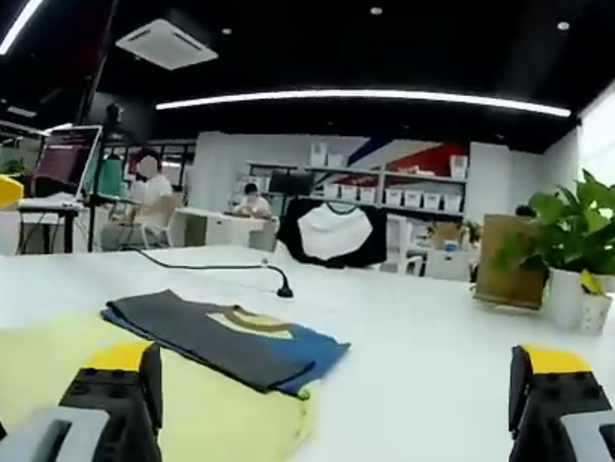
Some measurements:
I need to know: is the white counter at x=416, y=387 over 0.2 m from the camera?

Yes.

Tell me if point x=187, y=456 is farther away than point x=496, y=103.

No.

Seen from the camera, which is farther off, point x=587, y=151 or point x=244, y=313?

Point x=587, y=151.

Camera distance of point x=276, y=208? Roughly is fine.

4.5 m.

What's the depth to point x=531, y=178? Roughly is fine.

4.3 m.

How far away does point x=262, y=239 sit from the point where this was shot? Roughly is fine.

4.3 m.

